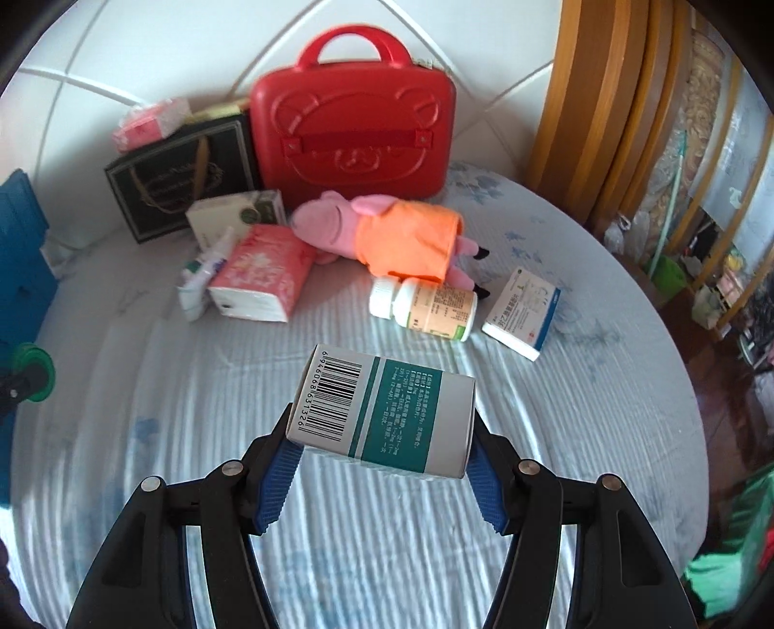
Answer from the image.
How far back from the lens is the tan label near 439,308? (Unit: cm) Around 27.7 centimeters
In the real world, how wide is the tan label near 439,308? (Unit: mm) Around 55 millimeters
